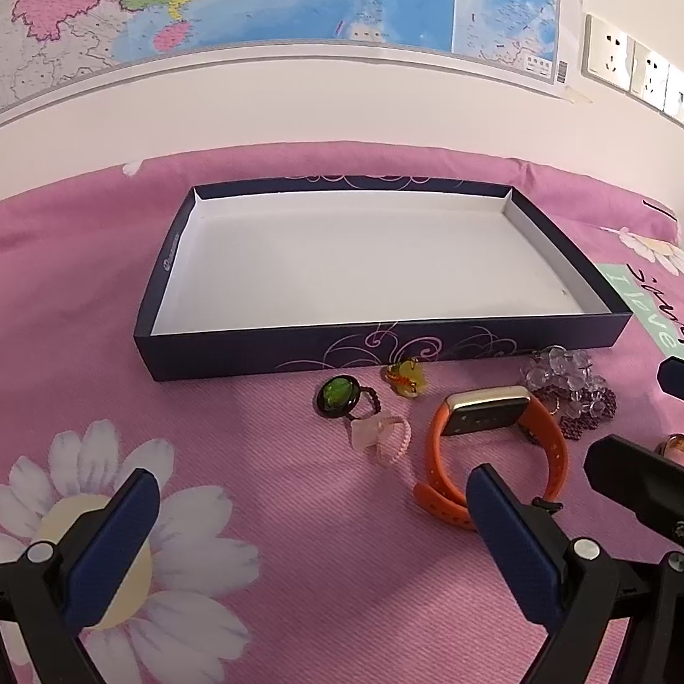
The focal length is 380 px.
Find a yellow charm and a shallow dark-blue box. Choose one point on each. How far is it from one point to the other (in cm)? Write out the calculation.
Yellow charm: pixel (404, 377), depth: about 17.9 cm
Shallow dark-blue box: pixel (388, 349), depth: about 18.6 cm
Gap across the image: about 1.5 cm
Depth gap = 18.6 - 17.9 = 0.7 cm
Total distance = sqrt(gap across the image^2 + depth gap^2) = sqrt(1.5^2 + 0.7^2) = 1.7 cm
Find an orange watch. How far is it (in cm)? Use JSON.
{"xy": [488, 439], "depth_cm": 16.4}
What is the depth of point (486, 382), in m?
0.19
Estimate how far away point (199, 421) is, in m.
0.17
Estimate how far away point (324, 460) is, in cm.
16.0
